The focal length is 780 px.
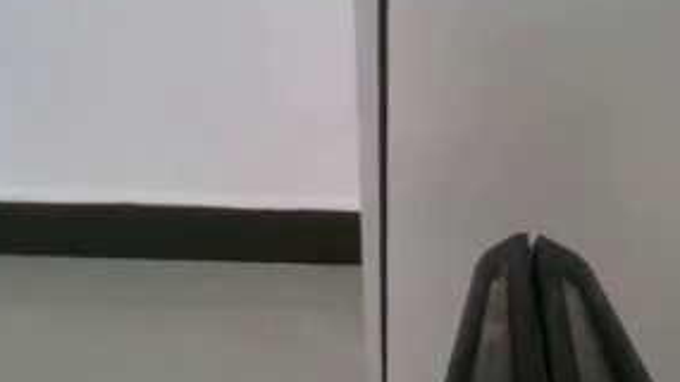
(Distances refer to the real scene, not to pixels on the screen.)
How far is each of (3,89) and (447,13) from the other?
370 millimetres

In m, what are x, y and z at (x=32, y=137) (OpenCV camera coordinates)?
(-0.193, -0.032, 0.543)

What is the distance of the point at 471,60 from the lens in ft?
0.80

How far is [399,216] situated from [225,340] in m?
0.30

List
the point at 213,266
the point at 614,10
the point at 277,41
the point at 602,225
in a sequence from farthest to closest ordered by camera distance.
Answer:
the point at 213,266 > the point at 277,41 > the point at 602,225 > the point at 614,10

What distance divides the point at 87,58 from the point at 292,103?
4.72 inches

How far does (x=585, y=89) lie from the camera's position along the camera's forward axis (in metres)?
0.25

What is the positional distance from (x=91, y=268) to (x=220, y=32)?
0.721ft

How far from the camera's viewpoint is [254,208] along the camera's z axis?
22.00 inches

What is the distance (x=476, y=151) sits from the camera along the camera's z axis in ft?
0.88

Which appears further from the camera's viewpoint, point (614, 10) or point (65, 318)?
point (65, 318)

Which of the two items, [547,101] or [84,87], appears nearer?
[547,101]

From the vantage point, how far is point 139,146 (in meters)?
0.54

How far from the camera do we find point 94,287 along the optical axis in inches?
23.13

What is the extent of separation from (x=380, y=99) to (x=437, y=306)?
10.6cm

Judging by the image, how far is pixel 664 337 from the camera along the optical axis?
1.097 feet

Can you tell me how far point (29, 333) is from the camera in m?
0.57

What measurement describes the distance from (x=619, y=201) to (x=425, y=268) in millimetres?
80

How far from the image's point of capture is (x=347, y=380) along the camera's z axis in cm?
52.8

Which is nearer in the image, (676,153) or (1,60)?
(676,153)

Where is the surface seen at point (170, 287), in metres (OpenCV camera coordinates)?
(-0.120, 0.070, 0.584)

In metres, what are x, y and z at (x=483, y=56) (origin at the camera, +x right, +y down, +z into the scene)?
(0.045, -0.041, 0.244)

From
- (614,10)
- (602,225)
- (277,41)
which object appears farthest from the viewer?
(277,41)
